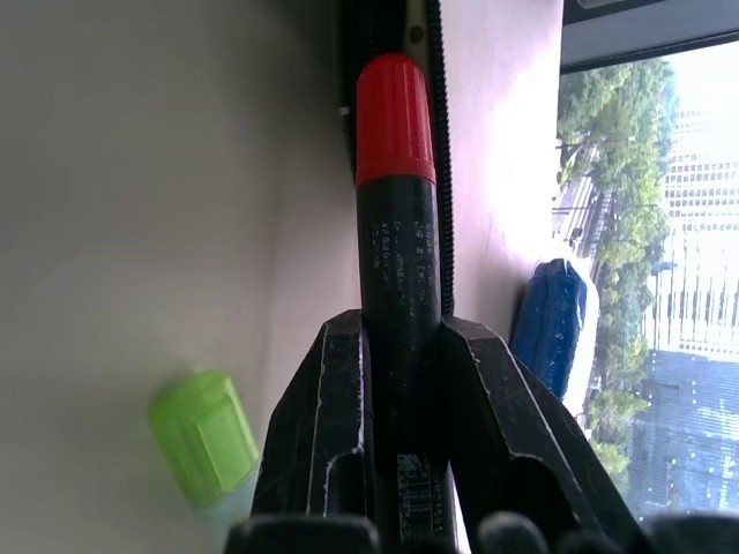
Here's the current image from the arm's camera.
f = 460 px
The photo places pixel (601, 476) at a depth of 58 mm.
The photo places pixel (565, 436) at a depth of 60 mm.
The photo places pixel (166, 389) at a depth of 143 mm.
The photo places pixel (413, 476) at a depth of 80 mm.
